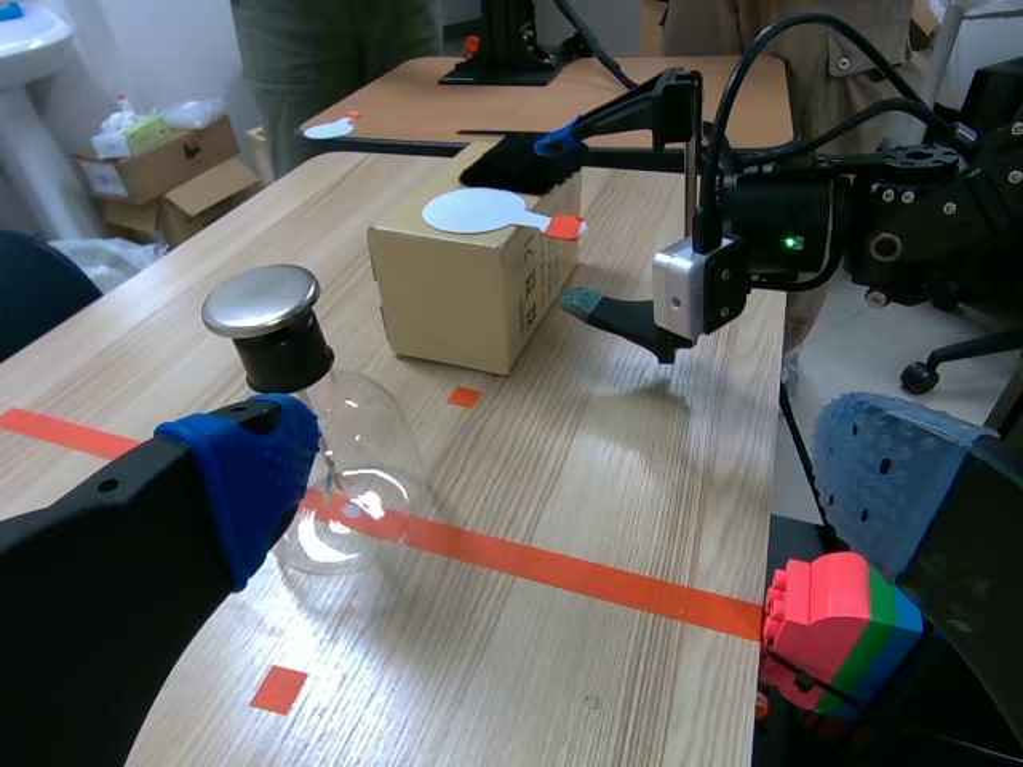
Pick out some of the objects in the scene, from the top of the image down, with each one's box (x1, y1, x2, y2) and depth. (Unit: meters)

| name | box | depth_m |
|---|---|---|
| white plastic bag | [161, 99, 227, 131] | 2.097 |
| brown cardboard box | [75, 117, 238, 205] | 1.924 |
| white paper disc | [304, 118, 353, 139] | 0.888 |
| black brush | [460, 133, 588, 197] | 0.464 |
| brown cardboard box | [368, 144, 582, 374] | 0.420 |
| brown cardboard box | [104, 157, 259, 246] | 1.982 |
| white paper disc | [422, 187, 526, 233] | 0.425 |
| black chair | [0, 230, 101, 363] | 0.567 |
| white plastic bag | [50, 238, 168, 294] | 1.837 |
| clear glass bottle | [203, 265, 425, 575] | 0.310 |

